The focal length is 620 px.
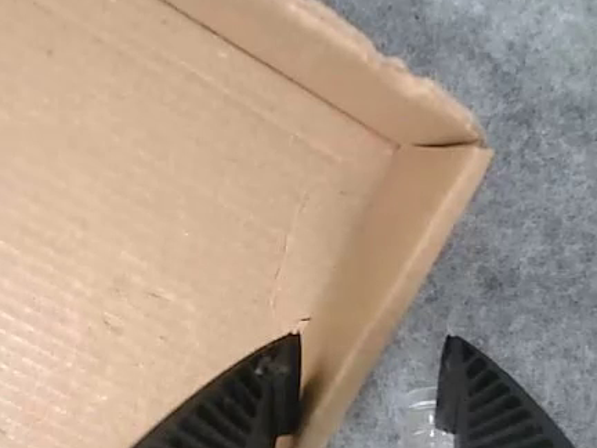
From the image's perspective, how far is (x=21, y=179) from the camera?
152 millimetres

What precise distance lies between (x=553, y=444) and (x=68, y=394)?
4.49 inches

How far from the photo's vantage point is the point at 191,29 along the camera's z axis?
0.490 feet

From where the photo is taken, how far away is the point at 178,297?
15.5 cm

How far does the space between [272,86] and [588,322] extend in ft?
0.333

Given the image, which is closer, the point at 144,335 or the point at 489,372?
the point at 489,372

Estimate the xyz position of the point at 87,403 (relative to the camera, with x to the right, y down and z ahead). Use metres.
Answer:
(-0.051, 0.044, 0.156)

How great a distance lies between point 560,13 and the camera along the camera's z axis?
0.156m

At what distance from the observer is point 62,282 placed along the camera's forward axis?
0.154 metres

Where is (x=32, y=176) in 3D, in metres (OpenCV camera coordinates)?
(-0.061, -0.011, 0.152)

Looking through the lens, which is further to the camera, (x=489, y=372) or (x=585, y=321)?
(x=585, y=321)

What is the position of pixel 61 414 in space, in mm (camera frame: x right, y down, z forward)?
(-57, 46, 156)

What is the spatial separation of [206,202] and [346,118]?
3.9 cm

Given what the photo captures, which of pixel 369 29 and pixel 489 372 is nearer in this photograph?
pixel 489 372

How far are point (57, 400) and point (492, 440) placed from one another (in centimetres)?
10.7

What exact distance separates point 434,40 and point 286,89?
40 mm

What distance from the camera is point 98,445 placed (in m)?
0.156

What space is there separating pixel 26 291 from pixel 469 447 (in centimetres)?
10.9

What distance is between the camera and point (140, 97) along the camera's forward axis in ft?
0.495

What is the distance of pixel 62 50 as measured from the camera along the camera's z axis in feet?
0.492

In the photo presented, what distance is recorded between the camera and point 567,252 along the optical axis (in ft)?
0.517
